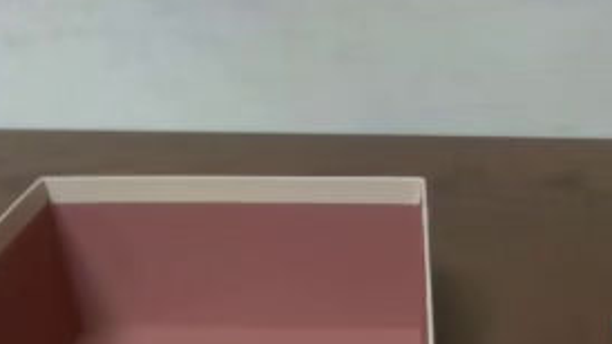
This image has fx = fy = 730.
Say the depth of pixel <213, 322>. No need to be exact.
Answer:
40 cm
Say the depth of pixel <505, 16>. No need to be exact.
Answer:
55 cm
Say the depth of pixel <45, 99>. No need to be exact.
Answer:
66 cm
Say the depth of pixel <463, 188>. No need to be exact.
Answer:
53 cm
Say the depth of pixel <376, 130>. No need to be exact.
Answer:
61 cm
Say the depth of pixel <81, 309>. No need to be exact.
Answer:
40 cm
